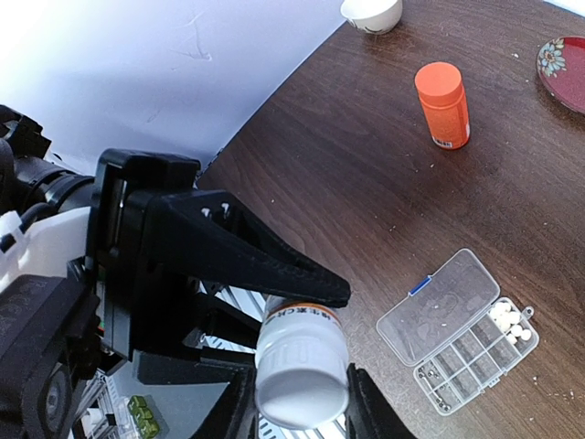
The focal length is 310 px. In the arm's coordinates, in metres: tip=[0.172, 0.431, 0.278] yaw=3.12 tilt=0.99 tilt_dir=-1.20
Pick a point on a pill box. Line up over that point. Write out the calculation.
Pill box: at (441, 331)
Where the gripper would land: (301, 383)
Error right in the image ≈ 0.021 m
Error up in the image ≈ 0.029 m
Image right, in the arm's axes = (cos(yaw), sin(yaw)) = (cos(3.12), sin(3.12)) = (-1.000, 0.022)
Image up, in the arm's axes = (-sin(yaw), cos(yaw)) = (-0.022, -1.000)
Move = error right · image right + error up · image up = 0.021 · (-1.000, 0.022) + 0.029 · (-0.022, -1.000) = (-0.022, -0.029) m
Target = tip + move = (0.172, 0.431) + (-0.022, -0.029) = (0.150, 0.402) m
Length of the move = √((-0.022)² + (-0.029)²) = 0.036 m
Lined up already (within 0.02 m)? 0.036 ≥ 0.02, so no
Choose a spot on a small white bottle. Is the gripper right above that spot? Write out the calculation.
Small white bottle: at (302, 351)
Where the gripper would land: (301, 383)
Error right in the image ≈ 0.007 m
Error up in the image ≈ 0.011 m
Image right, in the arm's axes = (cos(yaw), sin(yaw)) = (cos(3.12), sin(3.12)) = (-1.000, 0.022)
Image up, in the arm's axes = (-sin(yaw), cos(yaw)) = (-0.022, -1.000)
Move = error right · image right + error up · image up = 0.007 · (-1.000, 0.022) + 0.011 · (-0.022, -1.000) = (-0.007, -0.011) m
Target = tip + move = (0.172, 0.431) + (-0.007, -0.011) = (0.165, 0.420) m
Length of the move = √((-0.007)² + (-0.011)²) = 0.013 m
Lined up (within 0.02 m)? 0.013 < 0.02, so yes
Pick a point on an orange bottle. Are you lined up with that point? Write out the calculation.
Orange bottle: at (437, 81)
Where the gripper would land: (301, 383)
Error right in the image ≈ 0.085 m
Error up in the image ≈ 0.259 m
Image right, in the arm's axes = (cos(yaw), sin(yaw)) = (cos(3.12), sin(3.12)) = (-1.000, 0.022)
Image up, in the arm's axes = (-sin(yaw), cos(yaw)) = (-0.022, -1.000)
Move = error right · image right + error up · image up = 0.085 · (-1.000, 0.022) + 0.259 · (-0.022, -1.000) = (-0.091, -0.257) m
Target = tip + move = (0.172, 0.431) + (-0.091, -0.257) = (0.081, 0.174) m
Length of the move = √((-0.091)² + (-0.257)²) = 0.273 m
Lined up (within 0.02 m)? 0.273 ≥ 0.02, so no
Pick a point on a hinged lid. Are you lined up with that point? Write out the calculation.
Hinged lid: at (452, 297)
Where the gripper would land: (301, 383)
Error right in the image ≈ 0.038 m
Error up in the image ≈ 0.064 m
Image right, in the arm's axes = (cos(yaw), sin(yaw)) = (cos(3.12), sin(3.12)) = (-1.000, 0.022)
Image up, in the arm's axes = (-sin(yaw), cos(yaw)) = (-0.022, -1.000)
Move = error right · image right + error up · image up = 0.038 · (-1.000, 0.022) + 0.064 · (-0.022, -1.000) = (-0.039, -0.063) m
Target = tip + move = (0.172, 0.431) + (-0.039, -0.063) = (0.133, 0.368) m
Length of the move = √((-0.039)² + (-0.063)²) = 0.074 m
Lined up (within 0.02 m)? 0.074 ≥ 0.02, so no
